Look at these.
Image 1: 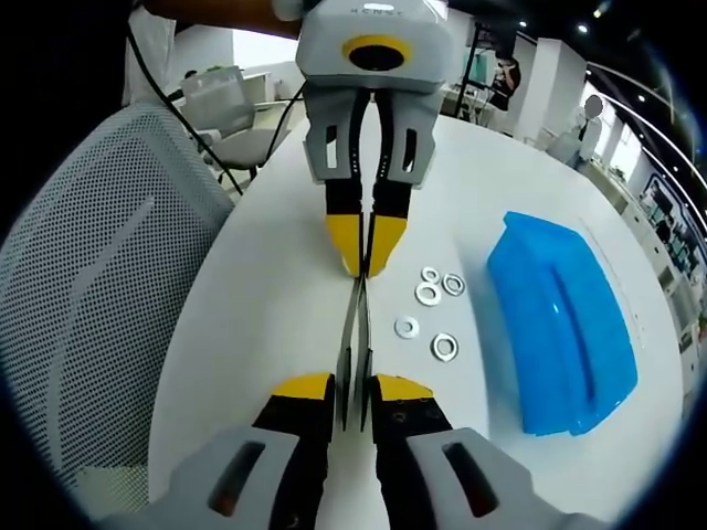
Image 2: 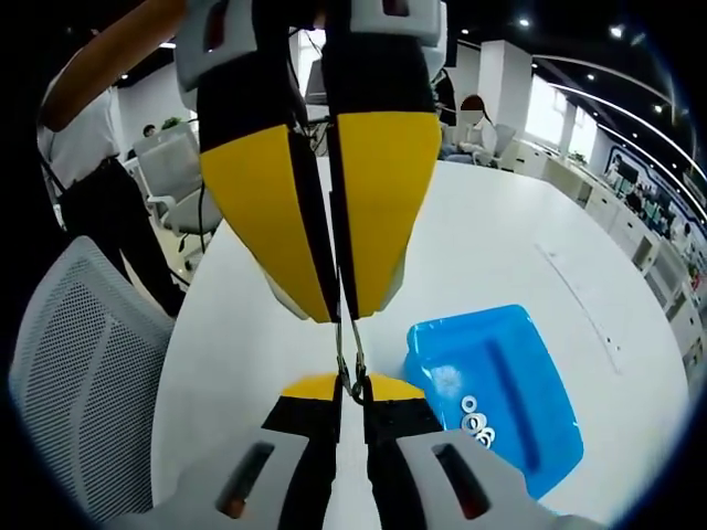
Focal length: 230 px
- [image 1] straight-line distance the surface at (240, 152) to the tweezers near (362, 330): 121.2 cm
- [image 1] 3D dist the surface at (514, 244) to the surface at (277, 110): 376.4 cm
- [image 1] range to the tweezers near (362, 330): 14.3 cm
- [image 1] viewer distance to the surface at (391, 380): 9.6 cm
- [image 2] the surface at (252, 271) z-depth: 27.5 cm
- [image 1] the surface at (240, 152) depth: 98.5 cm
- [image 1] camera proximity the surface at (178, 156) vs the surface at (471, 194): The surface at (178, 156)
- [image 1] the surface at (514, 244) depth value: 14.3 cm
